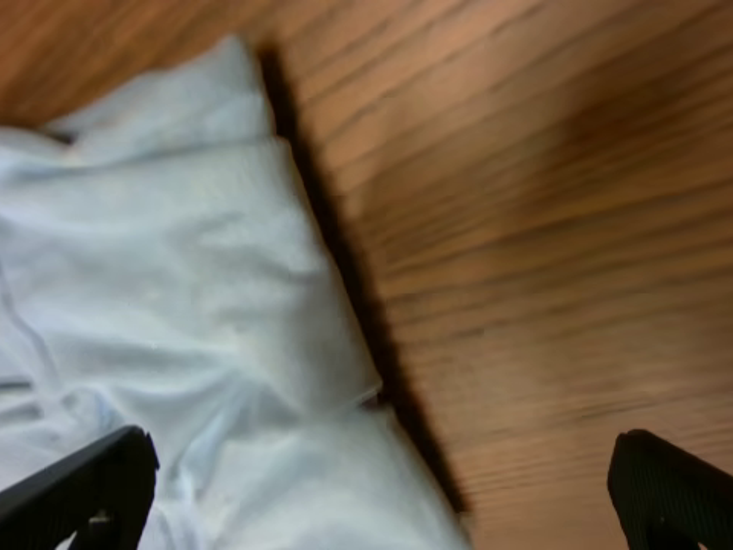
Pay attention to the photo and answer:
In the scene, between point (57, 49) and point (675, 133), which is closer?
point (675, 133)

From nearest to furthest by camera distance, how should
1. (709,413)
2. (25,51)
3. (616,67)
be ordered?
(616,67) < (709,413) < (25,51)

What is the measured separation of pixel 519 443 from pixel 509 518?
39 millimetres

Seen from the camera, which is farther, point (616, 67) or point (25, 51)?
point (25, 51)

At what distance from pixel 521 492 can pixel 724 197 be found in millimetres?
126

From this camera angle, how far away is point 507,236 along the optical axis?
0.152 m

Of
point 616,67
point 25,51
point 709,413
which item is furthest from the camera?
point 25,51

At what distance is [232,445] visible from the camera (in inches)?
7.70

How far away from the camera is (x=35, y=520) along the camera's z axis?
0.215 ft

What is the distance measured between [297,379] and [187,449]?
7.1 cm

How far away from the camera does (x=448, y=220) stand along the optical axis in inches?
6.11

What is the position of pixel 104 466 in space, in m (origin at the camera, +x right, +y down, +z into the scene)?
(-0.042, 0.031, 0.080)

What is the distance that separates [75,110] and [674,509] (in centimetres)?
20.9

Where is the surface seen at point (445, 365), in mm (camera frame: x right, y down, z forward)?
(28, 32, 177)

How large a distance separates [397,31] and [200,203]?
0.275 ft

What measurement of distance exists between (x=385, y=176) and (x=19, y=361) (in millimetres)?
197

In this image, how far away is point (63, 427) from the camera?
0.240 m

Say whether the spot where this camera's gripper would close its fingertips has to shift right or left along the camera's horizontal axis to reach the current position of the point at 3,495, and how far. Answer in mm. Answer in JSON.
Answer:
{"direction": "left", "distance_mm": 52}

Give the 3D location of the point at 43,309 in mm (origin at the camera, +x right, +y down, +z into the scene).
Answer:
(-133, 14, 207)

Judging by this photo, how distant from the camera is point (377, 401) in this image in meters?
0.185

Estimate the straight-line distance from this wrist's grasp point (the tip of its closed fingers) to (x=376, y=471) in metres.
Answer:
0.094

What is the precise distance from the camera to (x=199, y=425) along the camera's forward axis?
20.5 cm

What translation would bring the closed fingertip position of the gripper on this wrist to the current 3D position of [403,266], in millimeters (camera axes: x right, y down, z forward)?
(10, -37, 71)

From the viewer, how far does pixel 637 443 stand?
0.085 m

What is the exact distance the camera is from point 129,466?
8.8 cm

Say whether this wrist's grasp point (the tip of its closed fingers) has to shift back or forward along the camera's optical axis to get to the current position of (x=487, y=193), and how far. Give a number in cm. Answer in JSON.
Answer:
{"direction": "forward", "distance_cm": 5.3}

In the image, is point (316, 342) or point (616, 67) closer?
point (616, 67)
